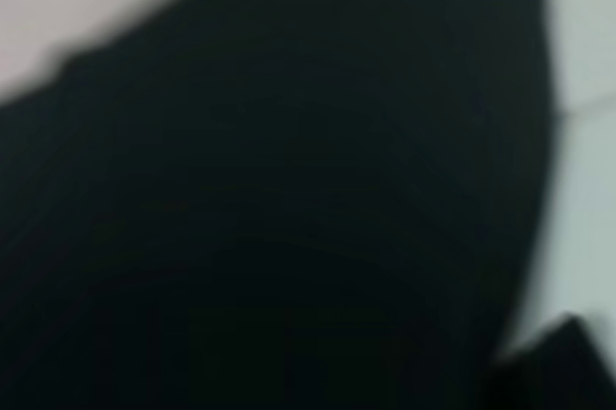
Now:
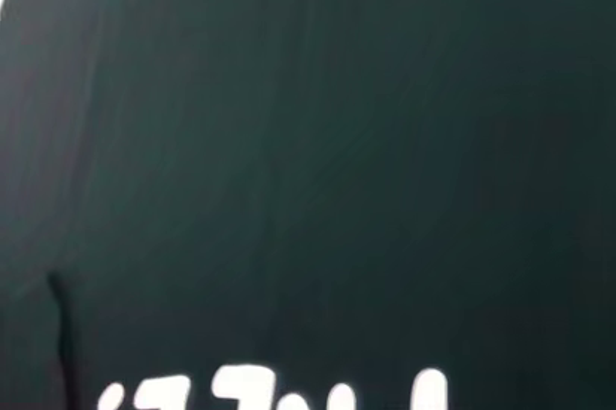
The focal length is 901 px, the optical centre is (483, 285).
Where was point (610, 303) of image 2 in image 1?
out of view
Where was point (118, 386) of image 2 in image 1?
out of view
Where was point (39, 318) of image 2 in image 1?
out of view
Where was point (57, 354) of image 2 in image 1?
out of view
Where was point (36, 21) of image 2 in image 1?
out of view
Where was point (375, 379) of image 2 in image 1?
out of view
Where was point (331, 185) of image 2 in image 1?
out of view
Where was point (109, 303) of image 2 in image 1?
out of view
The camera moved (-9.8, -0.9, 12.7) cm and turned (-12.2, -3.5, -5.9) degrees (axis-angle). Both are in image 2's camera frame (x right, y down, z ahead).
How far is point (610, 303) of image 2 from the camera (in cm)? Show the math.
Match in image 1: out of view, so can't triangulate
Depth: about 25.6 cm
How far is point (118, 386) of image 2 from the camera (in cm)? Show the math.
Match in image 1: out of view, so can't triangulate
Depth: about 36.4 cm
